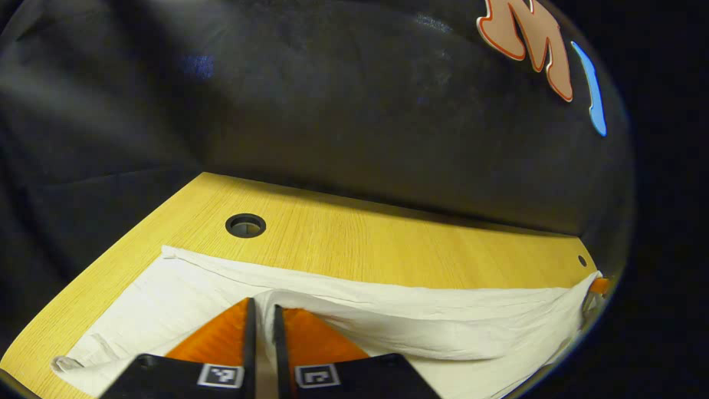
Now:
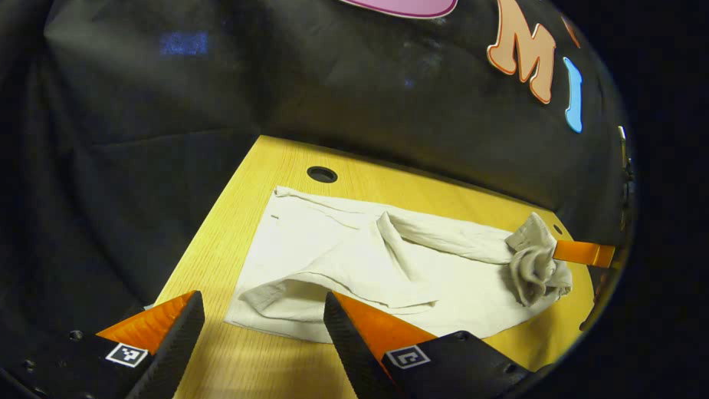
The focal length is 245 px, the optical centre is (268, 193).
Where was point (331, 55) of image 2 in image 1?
moved
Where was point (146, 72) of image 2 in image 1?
moved
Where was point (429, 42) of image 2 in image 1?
moved
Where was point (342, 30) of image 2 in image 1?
moved
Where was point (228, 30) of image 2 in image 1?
moved
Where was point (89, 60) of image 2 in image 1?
moved
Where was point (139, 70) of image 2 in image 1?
moved
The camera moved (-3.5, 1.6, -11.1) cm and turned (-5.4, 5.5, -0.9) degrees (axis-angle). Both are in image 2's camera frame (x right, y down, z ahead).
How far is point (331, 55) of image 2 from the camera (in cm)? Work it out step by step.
In image 1: it moved, so can't triangulate
Depth by eye ≈ 11.1 cm
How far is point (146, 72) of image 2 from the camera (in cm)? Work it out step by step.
In image 1: it moved, so can't triangulate
Depth by eye ≈ 11.5 cm
